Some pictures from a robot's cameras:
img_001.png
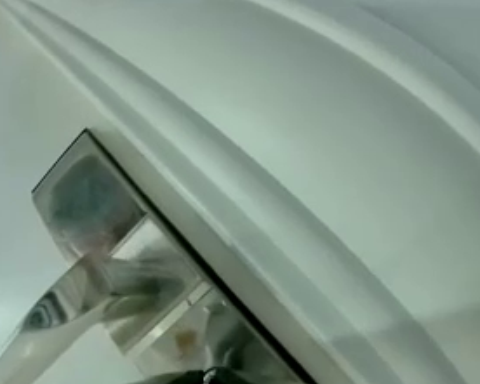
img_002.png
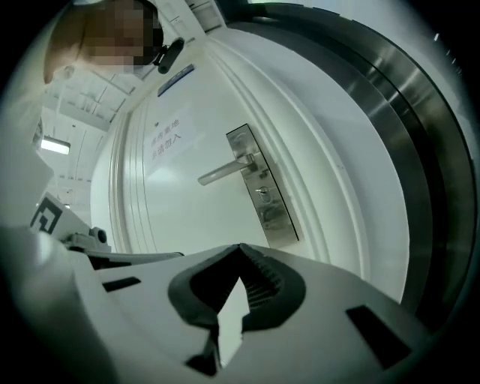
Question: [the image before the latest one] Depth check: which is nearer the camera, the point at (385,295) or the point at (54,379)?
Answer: The point at (385,295).

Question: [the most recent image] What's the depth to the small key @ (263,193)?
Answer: Approximately 25.6 cm.

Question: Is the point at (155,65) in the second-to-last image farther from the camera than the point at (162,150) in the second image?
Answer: Nope.

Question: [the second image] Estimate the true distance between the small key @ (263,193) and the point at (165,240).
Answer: Approximately 38.0 cm.

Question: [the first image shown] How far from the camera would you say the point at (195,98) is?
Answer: Approximately 12.7 cm.

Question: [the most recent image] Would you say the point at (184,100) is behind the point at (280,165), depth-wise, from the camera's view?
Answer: Yep.

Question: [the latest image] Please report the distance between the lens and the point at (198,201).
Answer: Approximately 31.9 cm.

